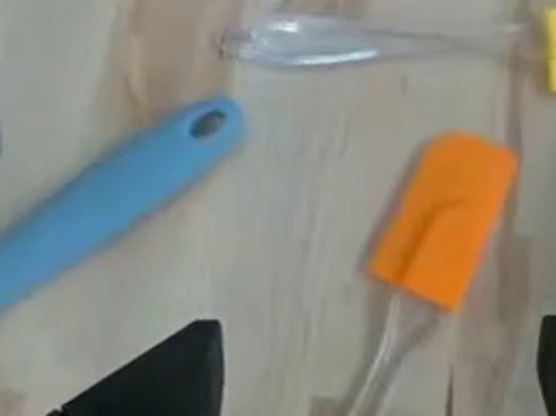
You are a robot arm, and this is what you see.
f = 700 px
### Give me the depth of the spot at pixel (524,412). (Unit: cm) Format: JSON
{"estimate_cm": 22}

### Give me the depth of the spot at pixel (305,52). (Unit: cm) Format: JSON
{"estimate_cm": 25}

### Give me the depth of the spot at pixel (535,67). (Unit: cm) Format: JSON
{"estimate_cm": 25}

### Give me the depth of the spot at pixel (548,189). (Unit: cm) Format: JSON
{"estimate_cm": 24}

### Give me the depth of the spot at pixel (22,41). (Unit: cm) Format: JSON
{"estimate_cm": 24}

